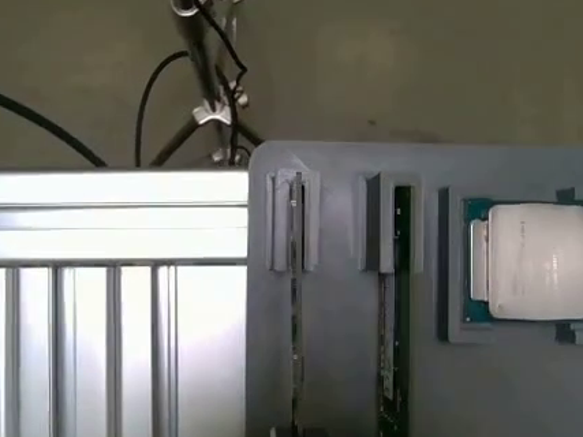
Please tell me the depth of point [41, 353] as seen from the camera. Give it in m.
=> 0.203 m from the camera.
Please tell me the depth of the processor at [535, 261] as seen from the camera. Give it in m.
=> 0.201 m from the camera.
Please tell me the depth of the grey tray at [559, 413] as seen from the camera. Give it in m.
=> 0.211 m from the camera.
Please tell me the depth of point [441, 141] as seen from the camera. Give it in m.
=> 1.102 m from the camera.
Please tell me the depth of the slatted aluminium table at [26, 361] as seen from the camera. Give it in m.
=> 0.202 m from the camera.
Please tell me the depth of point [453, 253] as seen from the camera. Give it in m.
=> 0.203 m from the camera.
